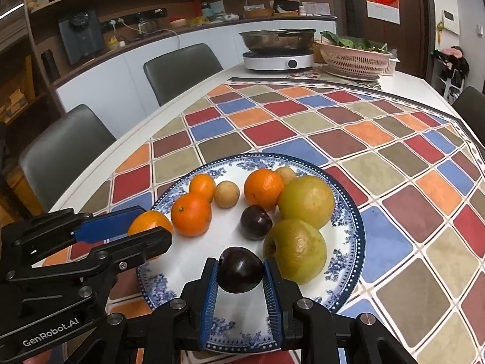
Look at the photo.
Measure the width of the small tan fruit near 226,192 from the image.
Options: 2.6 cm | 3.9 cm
2.6 cm
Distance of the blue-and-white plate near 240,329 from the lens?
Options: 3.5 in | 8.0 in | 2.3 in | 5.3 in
5.3 in
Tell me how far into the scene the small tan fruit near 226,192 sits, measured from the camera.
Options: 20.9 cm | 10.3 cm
20.9 cm
